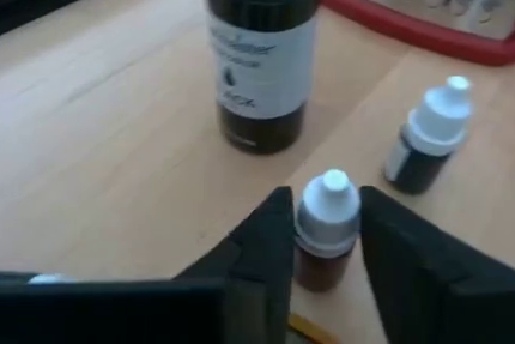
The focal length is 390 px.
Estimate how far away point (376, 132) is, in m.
0.16
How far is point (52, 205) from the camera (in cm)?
13.2
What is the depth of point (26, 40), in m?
0.19
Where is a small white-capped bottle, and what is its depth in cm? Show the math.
Position in the image: (432, 132)
Edge pixels: (409, 117), (454, 150)
Size in the image = sqrt((454 - 409)^2 + (150 - 117)^2) = 56 px
Real size: about 1.8 cm
Depth = focal length * real size / size in the image = 390 * 1.8 / 56 = 12.5 cm
